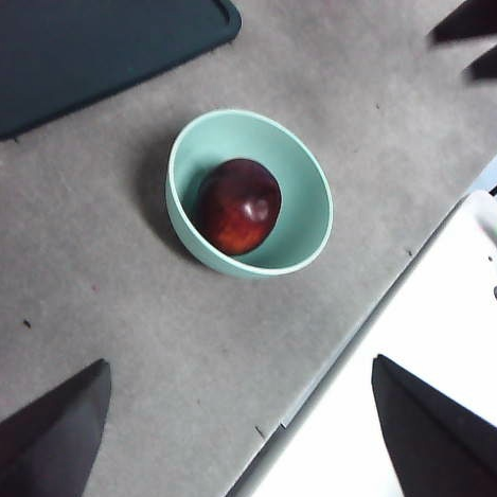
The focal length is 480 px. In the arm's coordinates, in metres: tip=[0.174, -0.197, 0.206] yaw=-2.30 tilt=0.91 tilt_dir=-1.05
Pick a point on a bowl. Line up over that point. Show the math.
Bowl: pixel (305, 228)
Going straight down, the gripper lands at: (122, 450)
Offset right in the image ≈ 0.106 m
Offset up in the image ≈ 0.150 m
Image right, in the arm's axes = (cos(yaw), sin(yaw)) = (cos(-2.30), sin(-2.30)) = (-0.666, -0.746)
Image up, in the arm's axes = (-sin(yaw), cos(yaw)) = (0.746, -0.666)
Move = offset right × image right + offset up × image up = 0.106 × (-0.666, -0.746) + 0.150 × (0.746, -0.666) = (0.041, -0.179) m
New position = tip + move = (0.174, -0.197) + (0.041, -0.179) = (0.215, -0.376) m
Length of the move = √(0.041² + (-0.179)²) = 0.184 m
Lined up before moving (within 0.02 m)? 0.184 ≥ 0.02, so no
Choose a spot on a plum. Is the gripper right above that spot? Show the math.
Plum: pixel (240, 205)
Going straight down, the gripper lands at: (122, 450)
Offset right in the image ≈ 0.048 m
Offset up in the image ≈ 0.143 m
Image right, in the arm's axes = (cos(yaw), sin(yaw)) = (cos(-2.30), sin(-2.30)) = (-0.666, -0.746)
Image up, in the arm's axes = (-sin(yaw), cos(yaw)) = (0.746, -0.666)
Move = offset right × image right + offset up × image up = 0.048 × (-0.666, -0.746) + 0.143 × (0.746, -0.666) = (0.075, -0.131) m
New position = tip + move = (0.174, -0.197) + (0.075, -0.131) = (0.249, -0.328) m
Length of the move = √(0.075² + (-0.131)²) = 0.151 m
Lined up (within 0.02 m)? 0.151 ≥ 0.02, so no
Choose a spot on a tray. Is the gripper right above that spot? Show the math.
Tray: pixel (56, 54)
Going straight down, the gripper lands at: (122, 450)
Offset right in the image ≈ -0.082 m
Offset up in the image ≈ 0.262 m
Image right, in the arm's axes = (cos(yaw), sin(yaw)) = (cos(-2.30), sin(-2.30)) = (-0.666, -0.746)
Image up, in the arm's axes = (-sin(yaw), cos(yaw)) = (0.746, -0.666)
Move = offset right × image right + offset up × image up = -0.082 × (-0.666, -0.746) + 0.262 × (0.746, -0.666) = (0.250, -0.113) m
New position = tip + move = (0.174, -0.197) + (0.250, -0.113) = (0.424, -0.310) m
Length of the move = √(0.250² + (-0.113)²) = 0.274 m
Lined up (within 0.02 m)? 0.274 ≥ 0.02, so no
